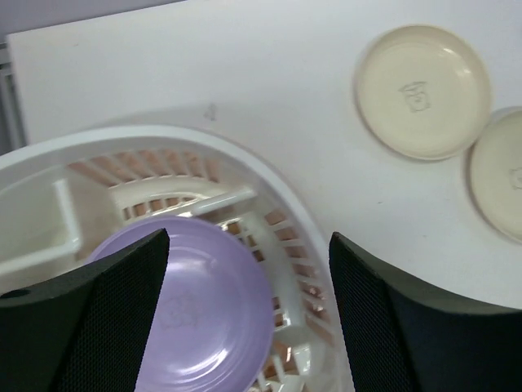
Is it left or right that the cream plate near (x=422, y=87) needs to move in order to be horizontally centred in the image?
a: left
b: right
a

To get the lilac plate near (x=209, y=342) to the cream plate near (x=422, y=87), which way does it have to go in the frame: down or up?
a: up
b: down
a

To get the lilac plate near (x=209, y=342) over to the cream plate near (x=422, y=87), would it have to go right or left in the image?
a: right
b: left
a

